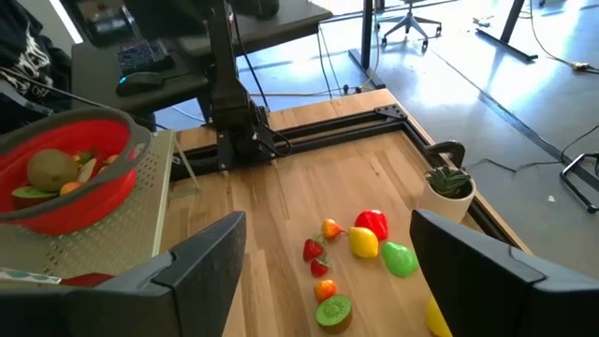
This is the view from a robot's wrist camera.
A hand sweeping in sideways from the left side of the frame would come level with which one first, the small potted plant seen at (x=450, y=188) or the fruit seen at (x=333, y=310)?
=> the fruit
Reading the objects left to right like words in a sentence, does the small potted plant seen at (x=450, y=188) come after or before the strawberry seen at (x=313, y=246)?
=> after
